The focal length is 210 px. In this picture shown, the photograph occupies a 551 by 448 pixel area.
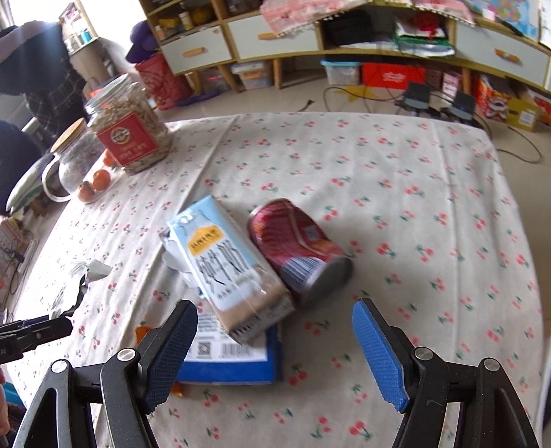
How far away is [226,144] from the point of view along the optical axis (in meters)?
0.367

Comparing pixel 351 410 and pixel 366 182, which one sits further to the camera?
pixel 366 182

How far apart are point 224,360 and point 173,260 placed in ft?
0.410

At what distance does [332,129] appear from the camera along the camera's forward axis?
33.3 cm

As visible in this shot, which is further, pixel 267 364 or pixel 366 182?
pixel 366 182

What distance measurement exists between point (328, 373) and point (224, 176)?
0.274 m

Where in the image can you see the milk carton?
(224,265)

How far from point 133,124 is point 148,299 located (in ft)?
0.928

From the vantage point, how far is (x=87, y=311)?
0.790 ft

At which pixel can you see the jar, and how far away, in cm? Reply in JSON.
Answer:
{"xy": [128, 128], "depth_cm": 31.8}

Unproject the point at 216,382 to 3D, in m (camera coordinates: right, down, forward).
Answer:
(-0.046, 0.119, 0.152)

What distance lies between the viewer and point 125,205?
350mm

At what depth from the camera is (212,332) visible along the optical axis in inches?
7.08

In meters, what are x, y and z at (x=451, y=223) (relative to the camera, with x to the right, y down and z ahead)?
(0.193, -0.007, 0.206)

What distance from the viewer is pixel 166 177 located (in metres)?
0.359

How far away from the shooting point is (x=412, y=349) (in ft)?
0.220

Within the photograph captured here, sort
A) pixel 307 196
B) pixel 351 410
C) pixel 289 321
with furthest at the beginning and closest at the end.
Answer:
pixel 307 196
pixel 289 321
pixel 351 410

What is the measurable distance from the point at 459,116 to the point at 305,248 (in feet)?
2.346

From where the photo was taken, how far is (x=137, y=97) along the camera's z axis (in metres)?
0.298
